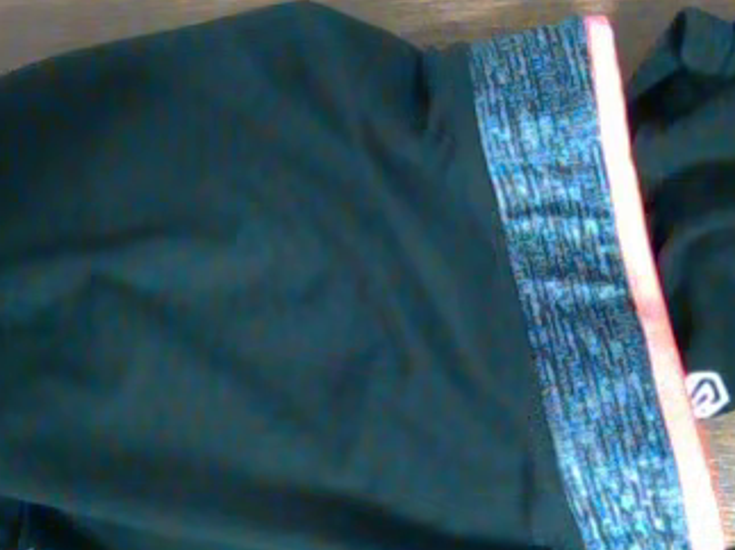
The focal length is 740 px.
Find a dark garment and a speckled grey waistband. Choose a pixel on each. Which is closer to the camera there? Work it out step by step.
Dark garment: pixel (146, 264), depth ≈ 29.3 cm
Speckled grey waistband: pixel (531, 67), depth ≈ 23.3 cm
Comparison: 23.3 < 29.3
Answer: speckled grey waistband
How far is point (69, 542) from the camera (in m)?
0.30
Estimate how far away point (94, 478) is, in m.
0.29
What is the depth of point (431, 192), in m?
0.26
